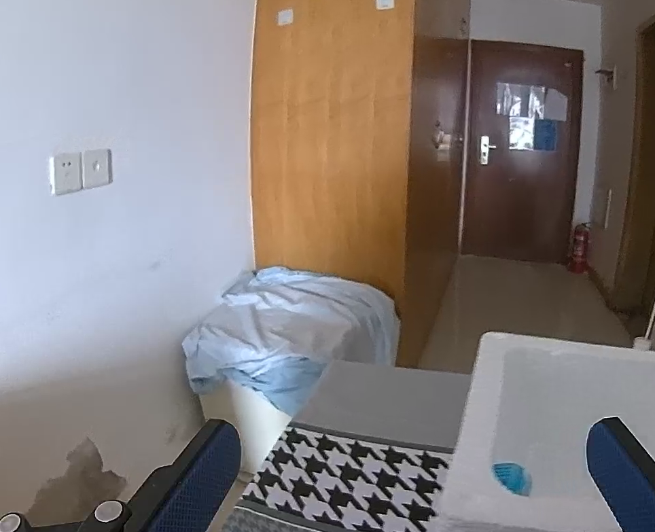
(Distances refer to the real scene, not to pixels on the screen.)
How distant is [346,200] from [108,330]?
0.87 meters

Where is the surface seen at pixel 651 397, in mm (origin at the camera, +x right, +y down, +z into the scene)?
(226, 92, 220)

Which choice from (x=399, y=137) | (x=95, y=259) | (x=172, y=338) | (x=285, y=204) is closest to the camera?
(x=95, y=259)

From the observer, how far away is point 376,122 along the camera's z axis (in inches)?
51.88

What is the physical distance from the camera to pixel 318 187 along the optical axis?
145.7 centimetres

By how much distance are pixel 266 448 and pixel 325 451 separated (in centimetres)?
89.3

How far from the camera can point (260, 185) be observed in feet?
5.05

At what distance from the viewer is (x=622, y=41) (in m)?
2.24

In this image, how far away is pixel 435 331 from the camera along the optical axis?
228.9cm

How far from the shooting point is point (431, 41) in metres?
1.49

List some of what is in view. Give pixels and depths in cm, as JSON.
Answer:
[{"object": "houndstooth tablecloth", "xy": [342, 472], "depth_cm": 36.4}]

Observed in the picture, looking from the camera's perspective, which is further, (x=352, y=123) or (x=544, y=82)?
(x=544, y=82)

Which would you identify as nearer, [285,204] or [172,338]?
[172,338]

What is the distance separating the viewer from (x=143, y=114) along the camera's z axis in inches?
39.24

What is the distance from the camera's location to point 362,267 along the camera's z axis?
147.8cm

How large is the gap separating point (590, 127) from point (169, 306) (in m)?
3.60

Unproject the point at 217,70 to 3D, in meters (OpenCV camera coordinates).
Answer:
(-0.385, -0.639, 1.245)

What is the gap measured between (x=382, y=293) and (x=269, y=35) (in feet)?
3.38
